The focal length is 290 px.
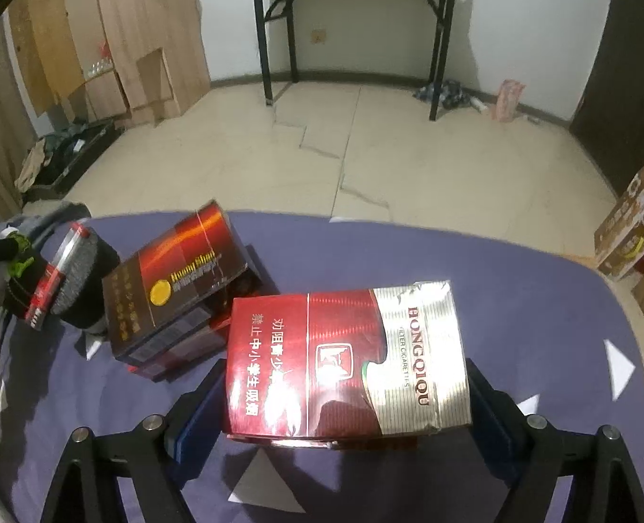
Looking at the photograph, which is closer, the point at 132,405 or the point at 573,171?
the point at 132,405

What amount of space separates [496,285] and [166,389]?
0.751ft

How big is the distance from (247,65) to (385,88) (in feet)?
2.95

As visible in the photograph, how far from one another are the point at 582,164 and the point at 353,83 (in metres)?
1.43

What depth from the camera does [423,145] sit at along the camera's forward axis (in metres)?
1.15

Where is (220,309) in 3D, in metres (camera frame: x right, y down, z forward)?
(-0.052, 0.024, 0.145)

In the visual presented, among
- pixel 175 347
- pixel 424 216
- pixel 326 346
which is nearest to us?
pixel 326 346

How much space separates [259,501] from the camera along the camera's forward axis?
0.12 metres

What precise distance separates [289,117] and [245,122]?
22.5 cm

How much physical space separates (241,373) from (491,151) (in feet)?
4.66

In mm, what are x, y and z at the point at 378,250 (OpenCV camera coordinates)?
(40, -8, 206)

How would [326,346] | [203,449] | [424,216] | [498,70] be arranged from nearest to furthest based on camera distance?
[203,449], [326,346], [424,216], [498,70]

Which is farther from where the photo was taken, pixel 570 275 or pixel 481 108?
pixel 481 108

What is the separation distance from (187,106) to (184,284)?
1866 millimetres

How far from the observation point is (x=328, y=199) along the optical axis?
0.97 m

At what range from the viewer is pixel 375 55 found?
56.00 inches

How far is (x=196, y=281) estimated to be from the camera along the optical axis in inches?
5.30

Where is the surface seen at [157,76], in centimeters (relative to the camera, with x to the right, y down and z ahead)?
(-94.7, -105.9, 124.4)

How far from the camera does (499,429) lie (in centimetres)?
6.3

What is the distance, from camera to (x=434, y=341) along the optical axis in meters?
0.09

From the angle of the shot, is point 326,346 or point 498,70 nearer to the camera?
point 326,346

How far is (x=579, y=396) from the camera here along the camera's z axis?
12.2 cm

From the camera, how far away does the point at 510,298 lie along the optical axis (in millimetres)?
169
